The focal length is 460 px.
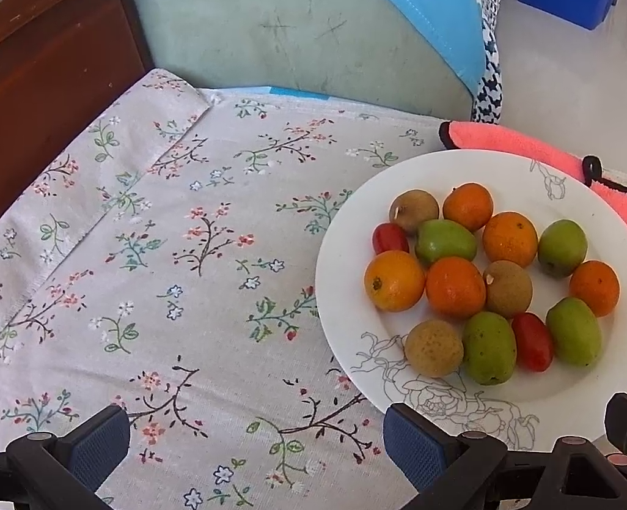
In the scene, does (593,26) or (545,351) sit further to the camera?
(593,26)

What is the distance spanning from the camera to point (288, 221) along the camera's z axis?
0.305 m

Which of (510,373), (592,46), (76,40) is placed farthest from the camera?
(592,46)

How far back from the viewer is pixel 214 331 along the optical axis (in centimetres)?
25.0

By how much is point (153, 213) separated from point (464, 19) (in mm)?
286

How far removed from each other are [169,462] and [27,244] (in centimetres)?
19.6

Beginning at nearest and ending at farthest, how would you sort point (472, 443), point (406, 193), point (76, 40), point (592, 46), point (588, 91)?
point (472, 443), point (406, 193), point (76, 40), point (588, 91), point (592, 46)

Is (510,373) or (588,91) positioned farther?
(588,91)

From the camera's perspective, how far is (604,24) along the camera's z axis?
137.2cm

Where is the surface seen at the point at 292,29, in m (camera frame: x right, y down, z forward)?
(-0.014, -0.201, 0.373)

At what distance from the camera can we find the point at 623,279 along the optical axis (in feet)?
0.760

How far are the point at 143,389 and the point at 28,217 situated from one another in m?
0.168

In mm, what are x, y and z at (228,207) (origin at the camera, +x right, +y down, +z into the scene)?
(-59, -34, 316)

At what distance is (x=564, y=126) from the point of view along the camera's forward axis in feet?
3.034

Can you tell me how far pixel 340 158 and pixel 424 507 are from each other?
12.05 inches

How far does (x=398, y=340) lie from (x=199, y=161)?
224 millimetres

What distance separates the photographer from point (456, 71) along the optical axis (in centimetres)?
35.3

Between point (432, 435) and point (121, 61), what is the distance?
427 millimetres

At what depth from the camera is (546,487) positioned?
69 millimetres

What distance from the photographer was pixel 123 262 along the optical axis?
0.290m

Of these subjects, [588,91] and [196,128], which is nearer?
[196,128]

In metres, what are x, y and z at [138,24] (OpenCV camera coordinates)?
(-0.172, -0.243, 0.405)

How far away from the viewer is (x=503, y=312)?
0.223 m
